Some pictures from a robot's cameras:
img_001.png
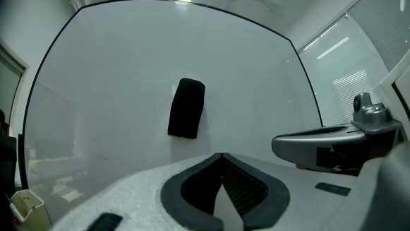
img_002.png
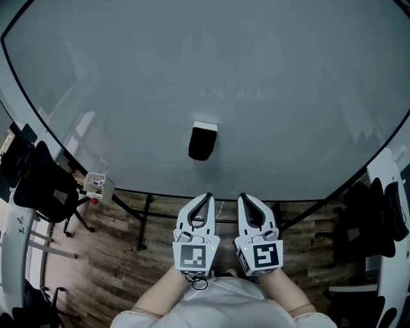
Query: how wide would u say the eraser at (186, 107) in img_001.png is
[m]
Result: 0.059 m
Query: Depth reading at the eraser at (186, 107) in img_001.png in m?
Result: 0.193 m
